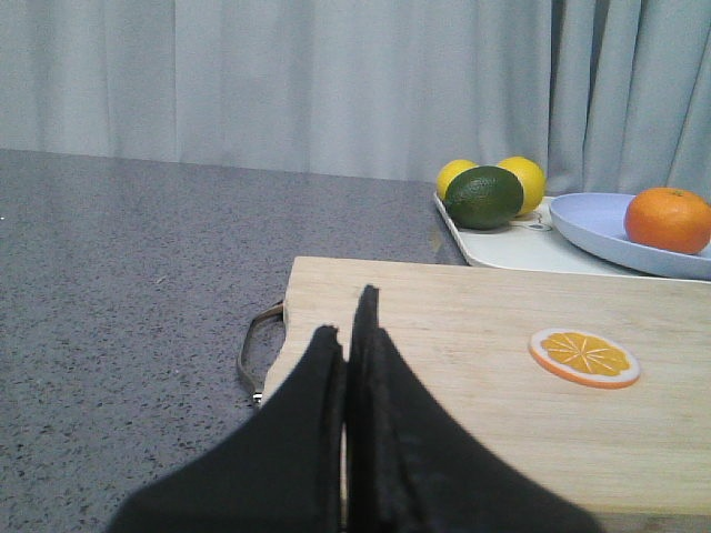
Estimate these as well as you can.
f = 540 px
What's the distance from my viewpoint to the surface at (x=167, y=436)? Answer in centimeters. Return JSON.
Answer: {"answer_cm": 24.4}
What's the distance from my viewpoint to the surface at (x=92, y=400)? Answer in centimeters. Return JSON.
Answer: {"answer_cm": 26.4}
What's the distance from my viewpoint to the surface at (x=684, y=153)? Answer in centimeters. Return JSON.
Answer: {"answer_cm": 78.6}
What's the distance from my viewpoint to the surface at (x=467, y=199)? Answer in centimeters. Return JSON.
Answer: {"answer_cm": 54.7}
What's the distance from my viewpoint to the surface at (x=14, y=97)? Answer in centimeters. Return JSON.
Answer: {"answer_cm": 72.7}
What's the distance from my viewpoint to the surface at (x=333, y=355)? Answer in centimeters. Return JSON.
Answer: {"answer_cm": 10.8}
